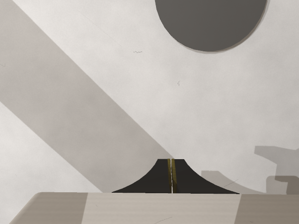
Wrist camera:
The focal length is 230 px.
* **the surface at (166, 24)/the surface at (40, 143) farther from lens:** The surface at (40, 143)
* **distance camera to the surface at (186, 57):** 8 inches
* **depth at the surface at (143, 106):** 9 inches
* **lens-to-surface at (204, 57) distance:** 8 inches
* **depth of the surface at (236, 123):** 9 inches
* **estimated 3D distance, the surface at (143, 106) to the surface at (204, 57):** 3 inches
